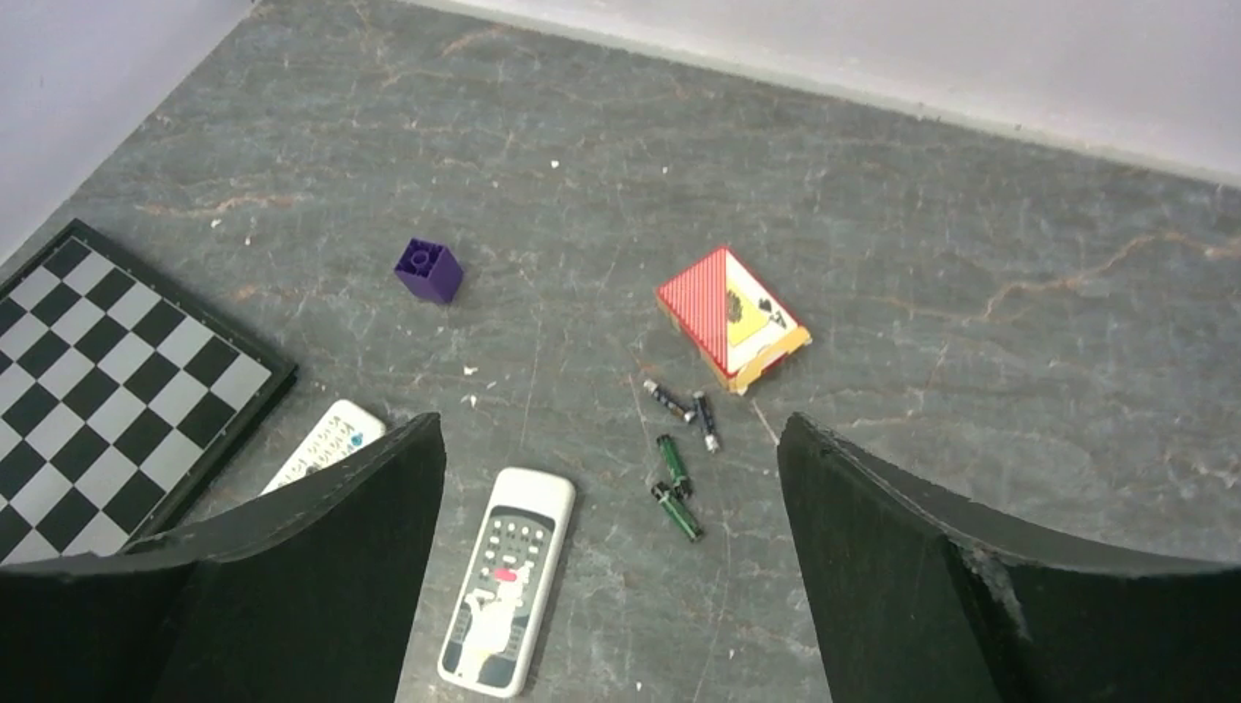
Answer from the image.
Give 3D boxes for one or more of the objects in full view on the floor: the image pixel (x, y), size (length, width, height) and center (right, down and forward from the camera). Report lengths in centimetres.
1. purple block: [428, 270], [4.0, 3.6, 4.2], [-14.8, -5.8, 49.5] cm

